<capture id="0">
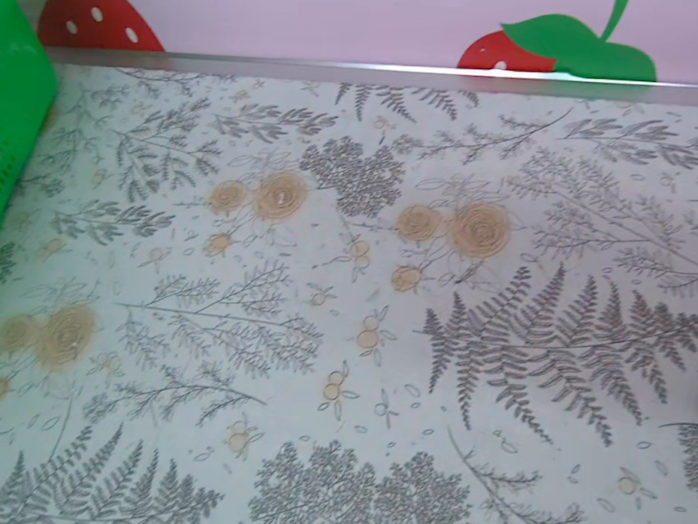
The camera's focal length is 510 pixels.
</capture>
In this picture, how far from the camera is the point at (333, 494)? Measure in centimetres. 27.5
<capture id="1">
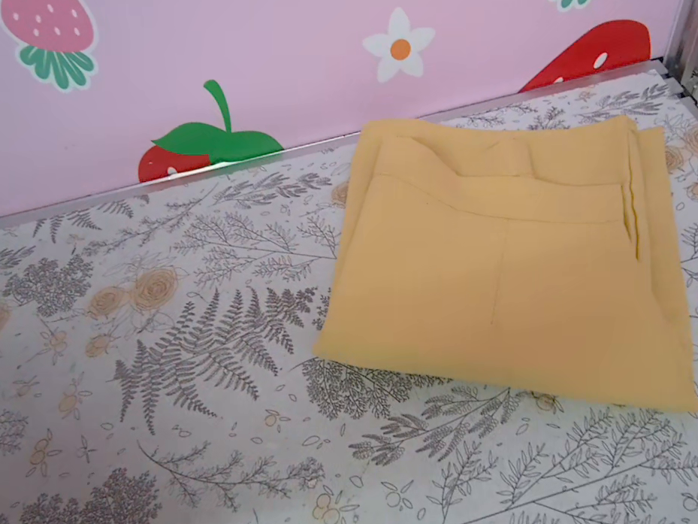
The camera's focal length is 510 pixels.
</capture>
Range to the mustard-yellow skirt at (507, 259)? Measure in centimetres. 34.7
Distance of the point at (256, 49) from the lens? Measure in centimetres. 45.7
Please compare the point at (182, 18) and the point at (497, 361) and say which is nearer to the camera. point at (497, 361)
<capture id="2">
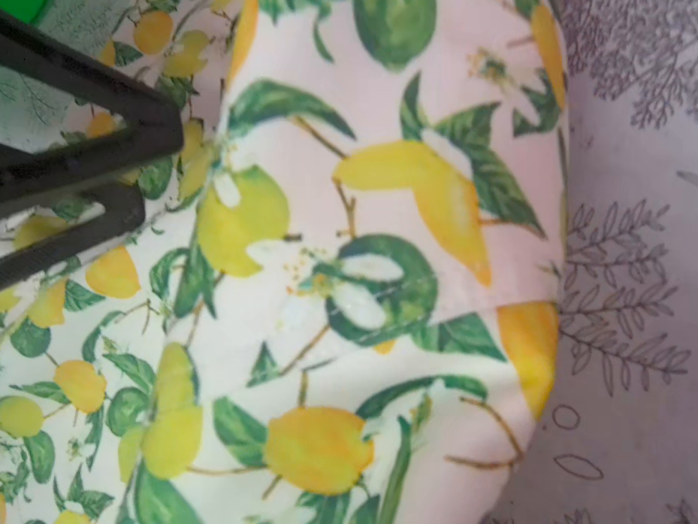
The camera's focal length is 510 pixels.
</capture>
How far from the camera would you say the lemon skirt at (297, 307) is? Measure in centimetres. 9.9
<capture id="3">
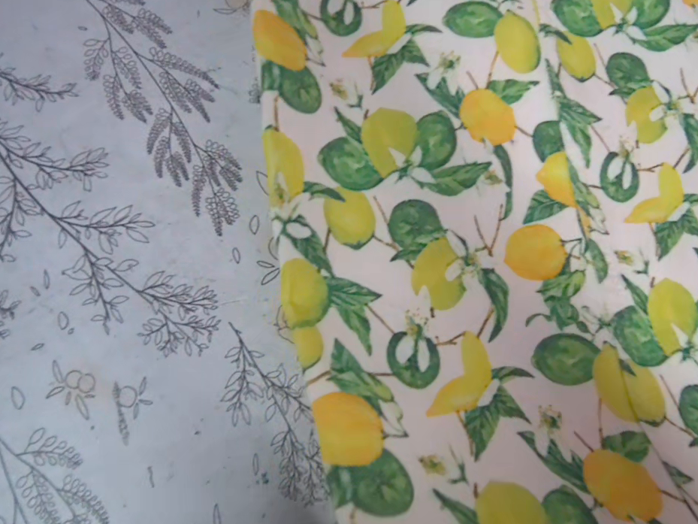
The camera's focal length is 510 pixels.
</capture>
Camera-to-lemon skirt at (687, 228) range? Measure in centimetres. 18.6
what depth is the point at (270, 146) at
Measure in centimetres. 17.8
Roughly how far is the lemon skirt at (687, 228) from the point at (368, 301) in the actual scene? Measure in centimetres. 12.8
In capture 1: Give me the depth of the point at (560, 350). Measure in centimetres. 30.0
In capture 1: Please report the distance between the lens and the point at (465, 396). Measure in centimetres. 31.9
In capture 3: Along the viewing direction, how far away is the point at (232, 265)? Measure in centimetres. 17.6
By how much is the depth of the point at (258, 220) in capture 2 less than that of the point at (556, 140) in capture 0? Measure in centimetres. 24.6
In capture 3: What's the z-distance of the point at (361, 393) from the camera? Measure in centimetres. 15.4
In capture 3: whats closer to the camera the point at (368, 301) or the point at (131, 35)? point at (368, 301)
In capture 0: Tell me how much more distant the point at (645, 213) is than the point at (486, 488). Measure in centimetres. 5.1
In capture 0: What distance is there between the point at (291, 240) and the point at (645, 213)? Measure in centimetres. 23.4
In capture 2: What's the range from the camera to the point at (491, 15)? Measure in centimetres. 10.5
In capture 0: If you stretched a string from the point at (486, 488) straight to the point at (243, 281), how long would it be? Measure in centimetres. 19.9
